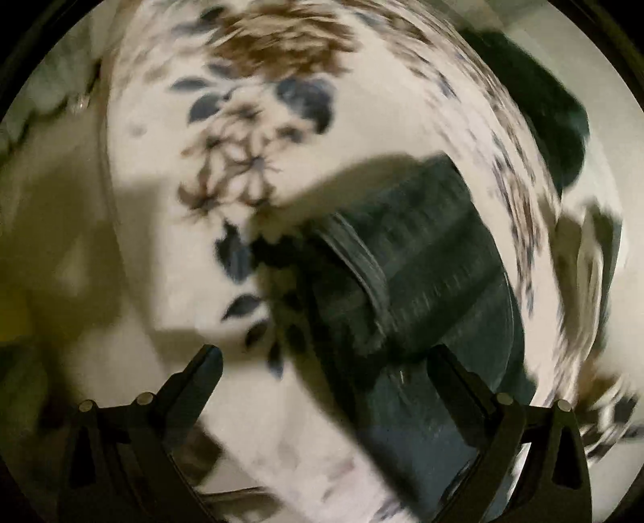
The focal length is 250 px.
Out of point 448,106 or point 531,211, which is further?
point 531,211

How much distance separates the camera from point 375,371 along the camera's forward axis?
0.331 feet

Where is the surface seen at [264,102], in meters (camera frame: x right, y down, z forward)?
(-0.038, -0.104, 0.122)

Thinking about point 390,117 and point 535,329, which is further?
point 535,329

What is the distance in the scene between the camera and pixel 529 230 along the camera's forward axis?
24.3 centimetres

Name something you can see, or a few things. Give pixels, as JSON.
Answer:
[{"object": "pants", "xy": [423, 282]}, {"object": "dark garment", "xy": [543, 121]}, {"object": "bedspread", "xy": [201, 201]}]

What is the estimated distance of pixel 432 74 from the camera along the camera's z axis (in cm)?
19.5

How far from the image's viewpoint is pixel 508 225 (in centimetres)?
20.5

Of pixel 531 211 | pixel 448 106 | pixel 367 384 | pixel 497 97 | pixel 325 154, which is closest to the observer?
pixel 367 384

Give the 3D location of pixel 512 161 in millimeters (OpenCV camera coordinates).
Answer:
(279, -168, 263)

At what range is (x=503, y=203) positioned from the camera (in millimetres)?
206

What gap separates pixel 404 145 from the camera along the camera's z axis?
0.513 ft

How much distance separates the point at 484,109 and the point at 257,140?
360 mm

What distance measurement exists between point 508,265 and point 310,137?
21.1 cm

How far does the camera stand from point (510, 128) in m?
0.32

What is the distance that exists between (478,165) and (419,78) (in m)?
0.11

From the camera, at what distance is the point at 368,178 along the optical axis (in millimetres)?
144

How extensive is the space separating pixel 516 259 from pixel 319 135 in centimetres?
22.8
